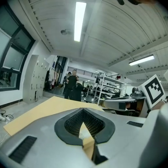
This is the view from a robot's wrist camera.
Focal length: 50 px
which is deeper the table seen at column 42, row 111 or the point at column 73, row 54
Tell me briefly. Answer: The point at column 73, row 54, by depth.
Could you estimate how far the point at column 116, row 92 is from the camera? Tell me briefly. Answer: I'd estimate 211 centimetres.
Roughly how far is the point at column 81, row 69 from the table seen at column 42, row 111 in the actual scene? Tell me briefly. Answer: The distance is about 553 centimetres.
